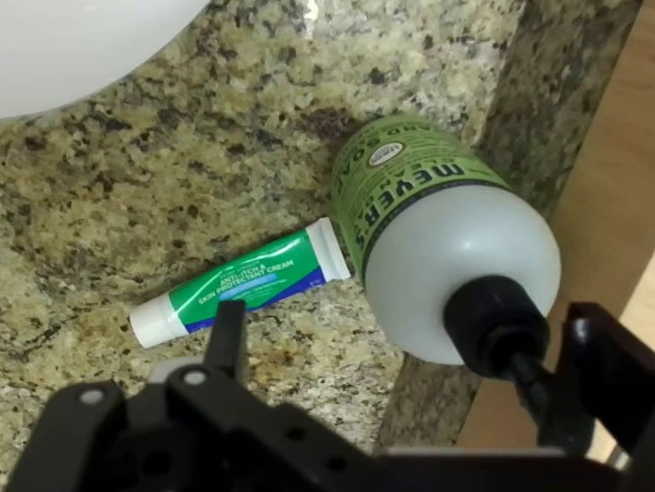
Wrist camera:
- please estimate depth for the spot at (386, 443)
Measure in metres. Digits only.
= 0.371
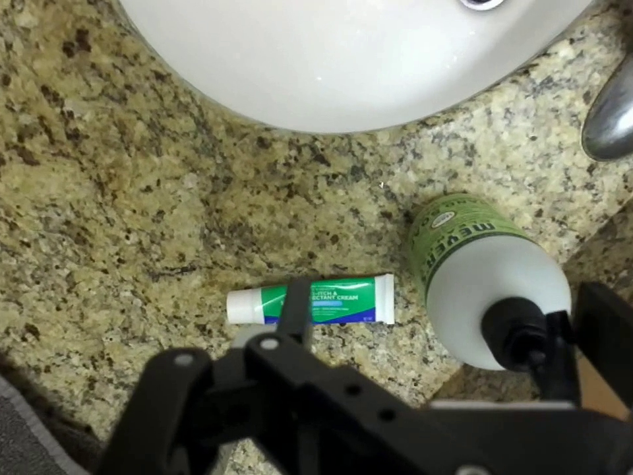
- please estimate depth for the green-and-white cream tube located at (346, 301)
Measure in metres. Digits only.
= 0.336
